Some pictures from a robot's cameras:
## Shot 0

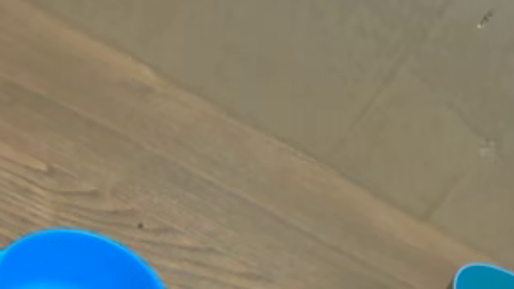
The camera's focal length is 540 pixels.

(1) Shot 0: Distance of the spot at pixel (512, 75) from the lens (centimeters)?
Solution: Roughly 60.1 cm
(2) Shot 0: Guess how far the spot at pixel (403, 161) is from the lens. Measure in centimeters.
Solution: Roughly 64.8 cm
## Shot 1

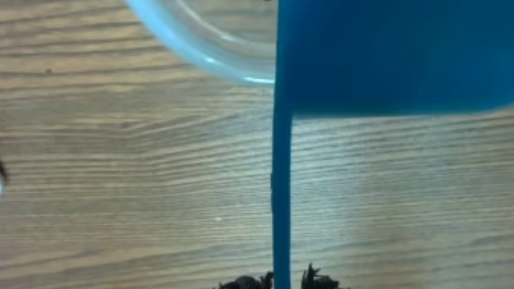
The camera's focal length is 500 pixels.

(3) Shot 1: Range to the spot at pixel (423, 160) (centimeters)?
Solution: Roughly 22.9 cm
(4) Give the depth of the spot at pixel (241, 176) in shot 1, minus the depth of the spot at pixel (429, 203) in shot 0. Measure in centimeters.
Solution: -41.4 cm
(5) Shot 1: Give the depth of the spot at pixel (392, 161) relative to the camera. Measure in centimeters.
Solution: Roughly 23.3 cm
